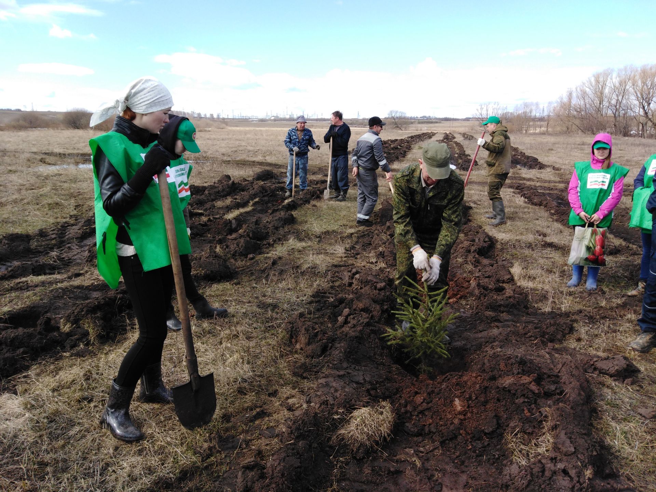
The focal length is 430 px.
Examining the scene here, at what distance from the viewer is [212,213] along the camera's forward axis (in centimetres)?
915

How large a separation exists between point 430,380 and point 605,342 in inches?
80.7

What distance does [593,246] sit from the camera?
5020mm

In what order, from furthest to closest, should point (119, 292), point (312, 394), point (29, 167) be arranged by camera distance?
point (29, 167)
point (119, 292)
point (312, 394)

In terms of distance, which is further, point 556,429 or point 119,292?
point 119,292

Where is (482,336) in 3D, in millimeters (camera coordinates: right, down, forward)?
(1536, 896, 4227)

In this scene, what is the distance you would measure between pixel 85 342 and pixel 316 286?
2.53 metres

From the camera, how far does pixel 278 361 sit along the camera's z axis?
373 centimetres

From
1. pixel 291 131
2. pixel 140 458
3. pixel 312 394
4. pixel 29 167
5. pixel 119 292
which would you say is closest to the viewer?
pixel 140 458

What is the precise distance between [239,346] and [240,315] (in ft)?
2.16

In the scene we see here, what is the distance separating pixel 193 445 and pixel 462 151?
23539 millimetres

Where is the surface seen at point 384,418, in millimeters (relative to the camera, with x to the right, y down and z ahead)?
(393, 1190, 2943)

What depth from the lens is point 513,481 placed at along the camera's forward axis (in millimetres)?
2531

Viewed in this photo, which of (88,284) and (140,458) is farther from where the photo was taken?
(88,284)

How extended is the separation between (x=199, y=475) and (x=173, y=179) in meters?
2.09

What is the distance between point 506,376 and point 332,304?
206cm

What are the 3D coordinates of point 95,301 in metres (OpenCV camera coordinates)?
(-2.40, 0.58, 4.39)

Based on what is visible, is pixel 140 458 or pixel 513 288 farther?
pixel 513 288

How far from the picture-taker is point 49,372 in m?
3.50

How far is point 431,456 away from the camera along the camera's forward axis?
2814mm

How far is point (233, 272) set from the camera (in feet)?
18.6

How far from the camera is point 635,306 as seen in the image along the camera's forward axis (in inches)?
191

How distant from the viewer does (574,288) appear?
5383 mm
